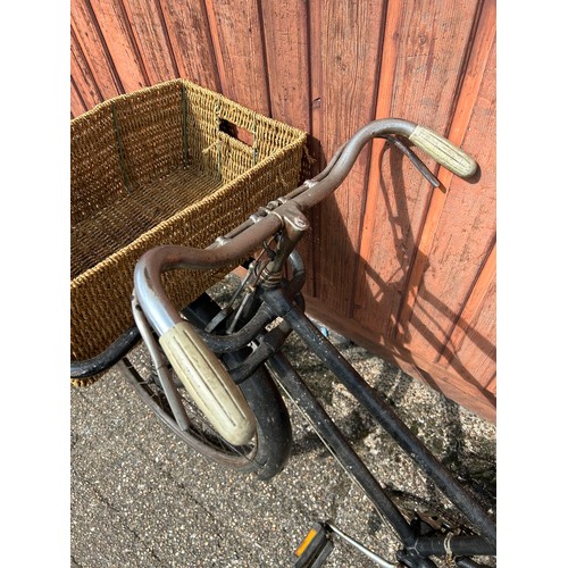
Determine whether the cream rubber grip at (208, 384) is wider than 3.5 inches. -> no
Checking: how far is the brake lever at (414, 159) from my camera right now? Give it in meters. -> ~0.847 meters
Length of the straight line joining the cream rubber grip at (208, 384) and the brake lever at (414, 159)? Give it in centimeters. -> ~43.8 centimeters
